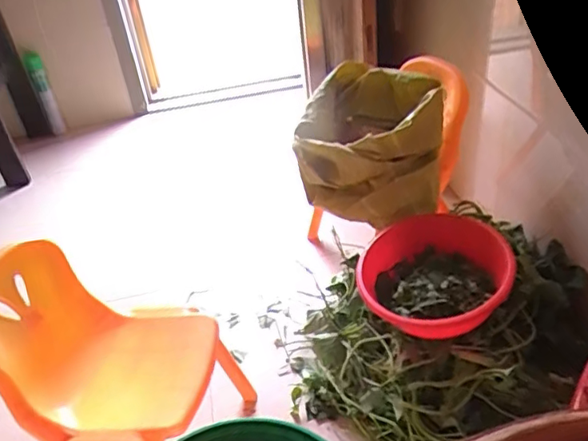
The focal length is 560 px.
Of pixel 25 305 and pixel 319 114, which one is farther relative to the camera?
pixel 319 114

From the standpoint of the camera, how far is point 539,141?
5.970 feet

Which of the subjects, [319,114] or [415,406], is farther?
[319,114]

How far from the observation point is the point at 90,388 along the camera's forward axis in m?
0.99

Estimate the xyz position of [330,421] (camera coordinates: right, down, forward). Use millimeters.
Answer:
(76, 422, 1169)

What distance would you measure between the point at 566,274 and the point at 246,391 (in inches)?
29.97

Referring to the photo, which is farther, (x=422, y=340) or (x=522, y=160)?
(x=522, y=160)

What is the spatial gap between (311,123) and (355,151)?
0.23 meters

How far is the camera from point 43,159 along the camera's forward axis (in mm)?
2549

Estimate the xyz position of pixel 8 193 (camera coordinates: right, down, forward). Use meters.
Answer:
(-1.115, -0.104, 2.172)

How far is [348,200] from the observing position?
4.578 feet

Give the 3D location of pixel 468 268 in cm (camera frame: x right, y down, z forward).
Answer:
(37.1, 10.3, 118.1)

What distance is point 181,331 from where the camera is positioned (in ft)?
3.44

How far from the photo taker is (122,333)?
106.8 centimetres

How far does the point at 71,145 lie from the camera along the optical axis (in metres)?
2.66

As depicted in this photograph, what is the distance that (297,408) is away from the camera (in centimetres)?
121.0

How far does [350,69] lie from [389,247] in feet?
2.02

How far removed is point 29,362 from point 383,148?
33.21 inches

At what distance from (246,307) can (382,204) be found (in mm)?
454

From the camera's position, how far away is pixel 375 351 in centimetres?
118.1

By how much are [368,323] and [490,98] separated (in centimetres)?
186.0

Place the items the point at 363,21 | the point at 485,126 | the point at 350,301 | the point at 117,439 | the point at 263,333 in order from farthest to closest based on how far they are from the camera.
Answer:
the point at 485,126 → the point at 363,21 → the point at 263,333 → the point at 350,301 → the point at 117,439

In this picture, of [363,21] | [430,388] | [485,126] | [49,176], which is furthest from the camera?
[485,126]
